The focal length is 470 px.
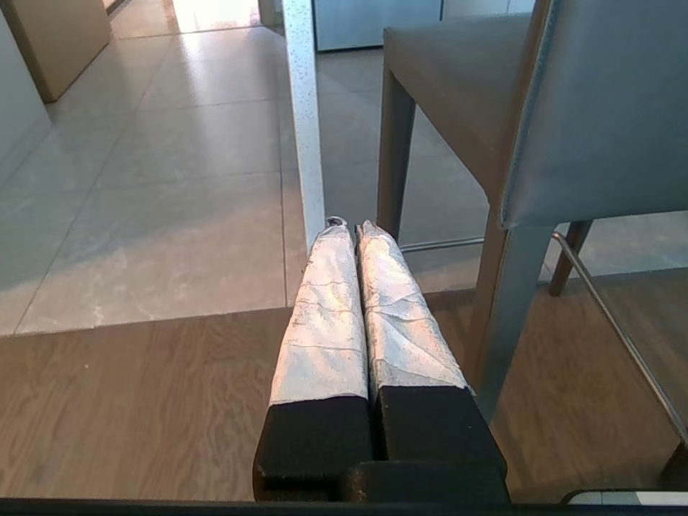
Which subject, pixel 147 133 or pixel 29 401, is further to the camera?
pixel 147 133

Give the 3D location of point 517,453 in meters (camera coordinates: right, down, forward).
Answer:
(0.290, 0.326, 0.787)

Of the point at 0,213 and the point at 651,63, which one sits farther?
the point at 0,213

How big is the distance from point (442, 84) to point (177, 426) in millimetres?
716

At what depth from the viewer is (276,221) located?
4.251 feet

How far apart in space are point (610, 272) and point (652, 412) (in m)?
0.360

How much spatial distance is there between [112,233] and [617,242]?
1321 millimetres

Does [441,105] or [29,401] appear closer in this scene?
[441,105]

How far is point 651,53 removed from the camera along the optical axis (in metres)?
0.285

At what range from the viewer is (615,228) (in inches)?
48.07

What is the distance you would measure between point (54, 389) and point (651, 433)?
3.595 feet

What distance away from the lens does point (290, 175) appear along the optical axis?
4.835 feet

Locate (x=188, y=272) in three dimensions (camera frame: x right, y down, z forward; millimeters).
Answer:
(-383, 36, 1134)

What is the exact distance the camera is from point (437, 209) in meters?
1.307

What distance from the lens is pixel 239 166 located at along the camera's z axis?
5.029ft

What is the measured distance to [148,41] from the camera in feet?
8.793

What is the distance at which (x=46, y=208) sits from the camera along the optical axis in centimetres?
136.5

